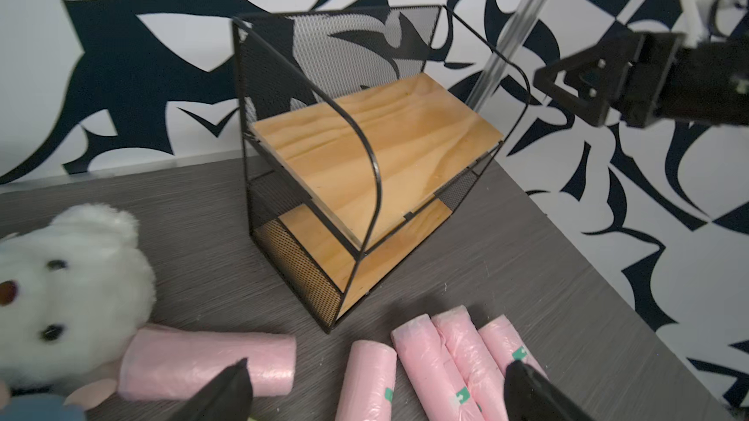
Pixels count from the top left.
Operator: For someone standing in front of the camera and facing it, is the plush doll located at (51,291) to their left or right?
Robot: right
Operator: When the gripper slides sideways to push the plush doll, which side of the gripper leads, left or right, from the camera's view?
Robot: left
